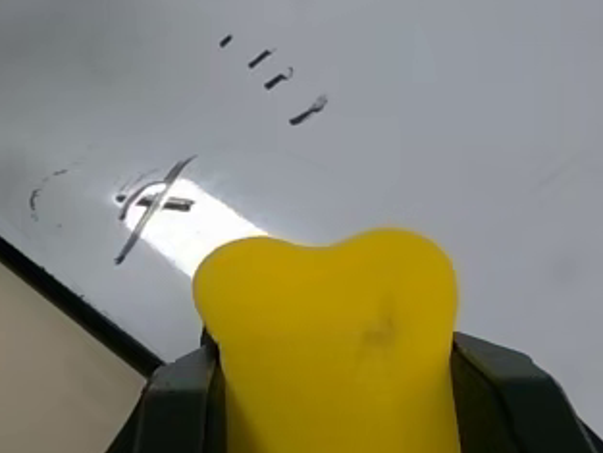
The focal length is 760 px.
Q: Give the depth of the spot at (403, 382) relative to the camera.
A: Roughly 3.7 in.
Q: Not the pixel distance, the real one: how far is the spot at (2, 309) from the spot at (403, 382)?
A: Roughly 4.4 in.
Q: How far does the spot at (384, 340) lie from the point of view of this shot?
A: Roughly 3.8 in.
